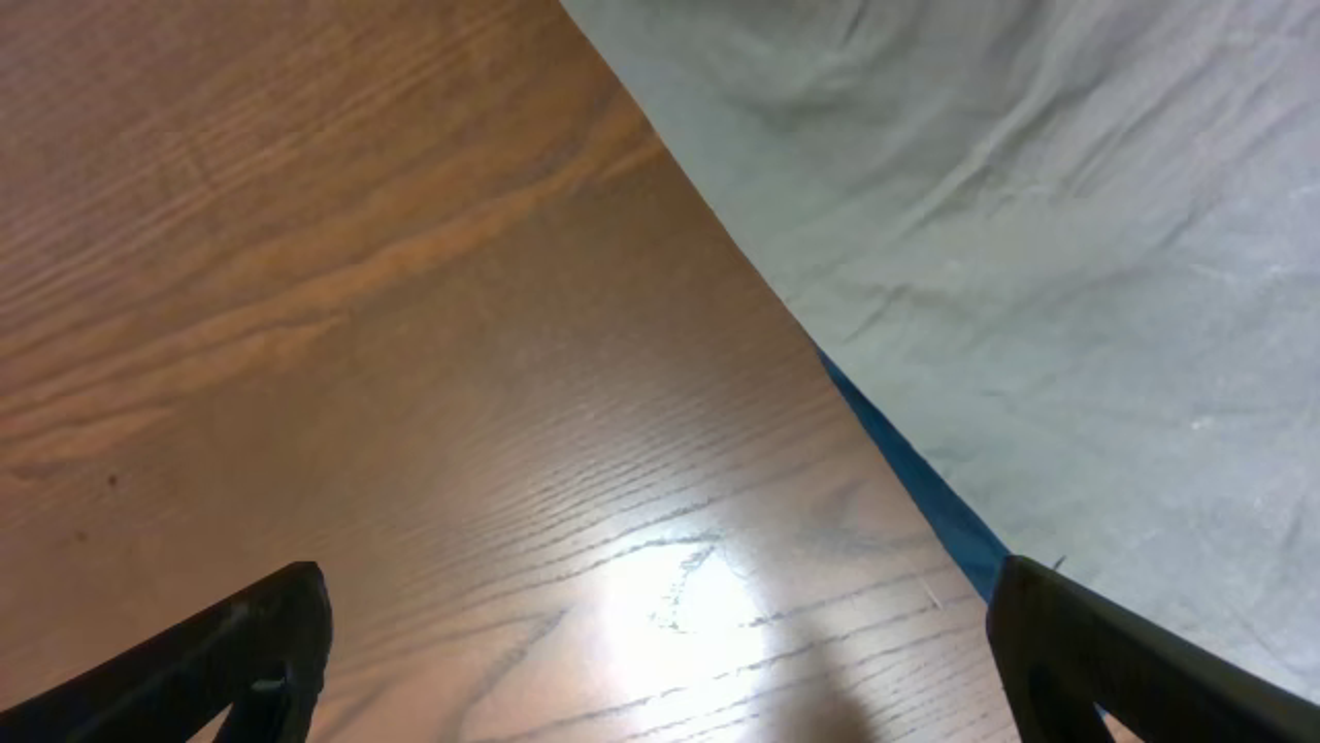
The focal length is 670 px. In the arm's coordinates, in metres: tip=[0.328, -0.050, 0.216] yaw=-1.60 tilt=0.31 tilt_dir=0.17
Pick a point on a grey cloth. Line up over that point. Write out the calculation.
Grey cloth: pixel (1005, 178)
Going straight down, the gripper lands at: (686, 383)
Offset right in the image ≈ 0.138 m
Offset up in the image ≈ 0.095 m
Image right, in the arm's axes = (cos(yaw), sin(yaw)) = (cos(-1.60), sin(-1.60)) = (-0.029, -1.000)
Image up, in the arm's axes = (-sin(yaw), cos(yaw)) = (1.000, -0.029)
Move = offset right · image right + offset up · image up = 0.138 · (-0.029, -1.000) + 0.095 · (1.000, -0.029) = (0.091, -0.141) m
New position = tip + move = (0.328, -0.050) + (0.091, -0.141) = (0.419, -0.191) m
Distance to move = √(0.091² + (-0.141)²) = 0.168 m
Lined up already (within 0.02 m)? 0.168 ≥ 0.02, so no
